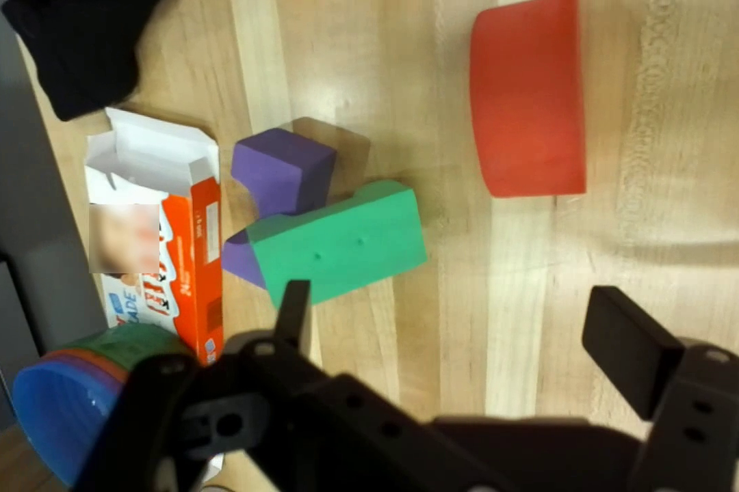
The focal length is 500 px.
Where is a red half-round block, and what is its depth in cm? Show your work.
Position in the image: (526, 102)
Endpoints: (470, 101), (582, 96)
Size in the image = sqrt((582 - 470)^2 + (101 - 96)^2) = 112 px
Real size: about 3.8 cm
Distance = focal length * real size / size in the image = 500 * 3.8 / 112 = 17.0 cm
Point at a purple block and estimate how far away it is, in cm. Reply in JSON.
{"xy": [282, 170], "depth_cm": 23.3}
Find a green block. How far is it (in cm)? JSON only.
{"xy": [343, 247], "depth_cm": 21.7}
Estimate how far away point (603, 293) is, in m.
0.149
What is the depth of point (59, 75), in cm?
29.9
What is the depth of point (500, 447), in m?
0.088
